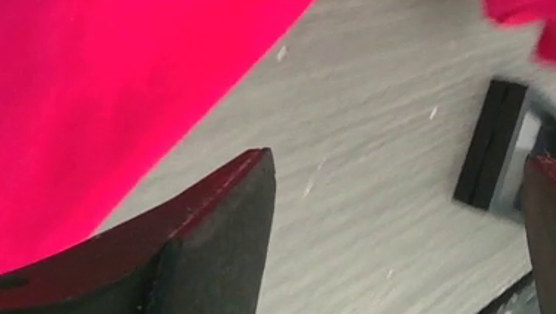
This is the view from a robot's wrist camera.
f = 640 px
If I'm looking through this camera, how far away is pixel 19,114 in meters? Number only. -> 0.180
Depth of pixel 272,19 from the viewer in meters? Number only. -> 0.223
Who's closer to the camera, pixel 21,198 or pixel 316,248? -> pixel 21,198
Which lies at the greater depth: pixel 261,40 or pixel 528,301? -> pixel 528,301
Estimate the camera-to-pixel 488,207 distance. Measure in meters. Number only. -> 0.310
